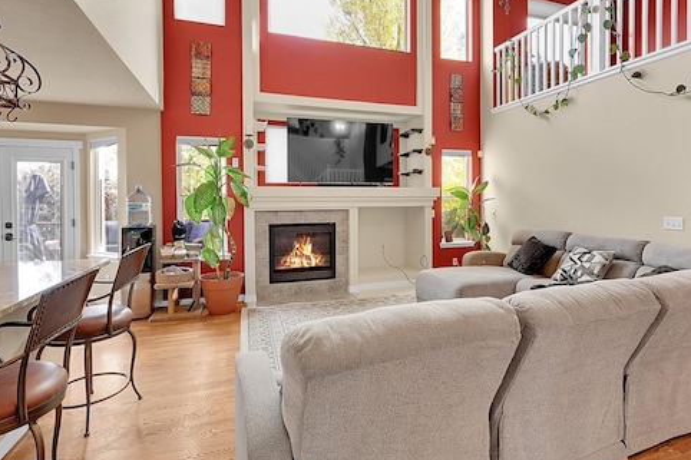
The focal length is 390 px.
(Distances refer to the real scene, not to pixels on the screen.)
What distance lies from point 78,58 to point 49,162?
2.88m

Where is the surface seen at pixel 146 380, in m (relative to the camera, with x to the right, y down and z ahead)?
(-1.42, 1.07, 2.98)

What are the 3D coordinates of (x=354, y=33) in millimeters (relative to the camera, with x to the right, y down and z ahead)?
(142, -2804, 5438)

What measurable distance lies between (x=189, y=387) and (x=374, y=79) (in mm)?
4441

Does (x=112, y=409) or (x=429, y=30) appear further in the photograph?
(x=429, y=30)

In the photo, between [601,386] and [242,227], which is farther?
[242,227]

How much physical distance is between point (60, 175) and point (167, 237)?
166cm

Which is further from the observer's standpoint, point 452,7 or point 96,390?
point 452,7

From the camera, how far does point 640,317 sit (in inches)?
63.0

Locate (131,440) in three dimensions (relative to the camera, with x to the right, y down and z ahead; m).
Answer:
(-1.16, 1.13, 2.28)

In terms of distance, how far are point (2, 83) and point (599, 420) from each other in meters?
3.47

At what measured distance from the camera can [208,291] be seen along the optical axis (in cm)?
449

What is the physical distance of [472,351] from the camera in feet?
4.32

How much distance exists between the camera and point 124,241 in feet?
14.6

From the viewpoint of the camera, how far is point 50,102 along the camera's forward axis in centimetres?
446

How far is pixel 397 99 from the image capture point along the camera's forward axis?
562cm

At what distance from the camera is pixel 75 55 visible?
285cm

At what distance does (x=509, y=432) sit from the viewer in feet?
5.18

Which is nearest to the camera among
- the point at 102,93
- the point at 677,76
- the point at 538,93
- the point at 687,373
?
the point at 687,373

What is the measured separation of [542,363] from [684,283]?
0.84 m

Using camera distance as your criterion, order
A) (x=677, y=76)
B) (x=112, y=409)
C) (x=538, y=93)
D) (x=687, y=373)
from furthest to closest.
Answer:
(x=538, y=93), (x=677, y=76), (x=112, y=409), (x=687, y=373)

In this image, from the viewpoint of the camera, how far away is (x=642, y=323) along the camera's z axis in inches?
64.0

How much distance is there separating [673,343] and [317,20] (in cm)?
521
